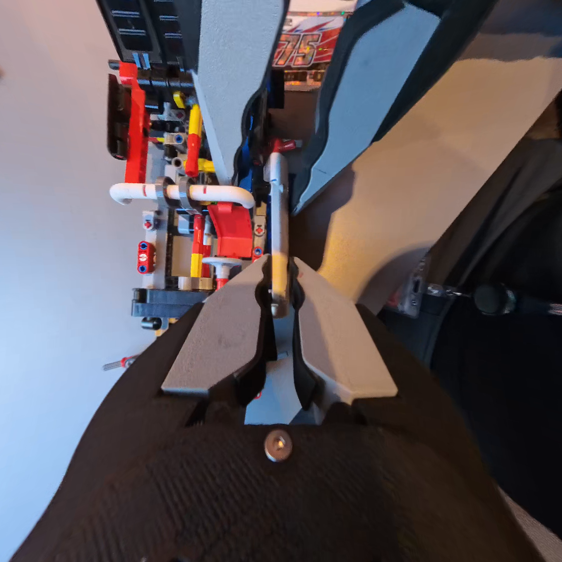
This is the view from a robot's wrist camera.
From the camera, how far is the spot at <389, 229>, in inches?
approximately 7.4 inches
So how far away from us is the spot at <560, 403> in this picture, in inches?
approximately 6.5 inches
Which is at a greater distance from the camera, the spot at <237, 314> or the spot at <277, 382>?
the spot at <277, 382>
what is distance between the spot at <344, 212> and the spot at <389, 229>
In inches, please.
approximately 1.5 inches
